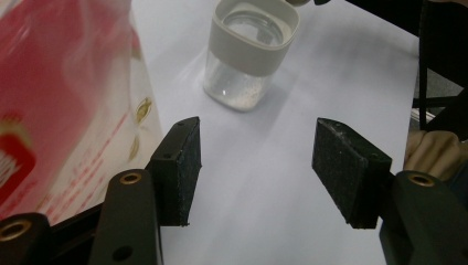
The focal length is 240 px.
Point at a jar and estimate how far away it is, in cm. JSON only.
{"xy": [250, 52], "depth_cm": 20.6}
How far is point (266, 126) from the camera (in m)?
0.29
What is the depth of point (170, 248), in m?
0.21
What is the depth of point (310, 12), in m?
0.40
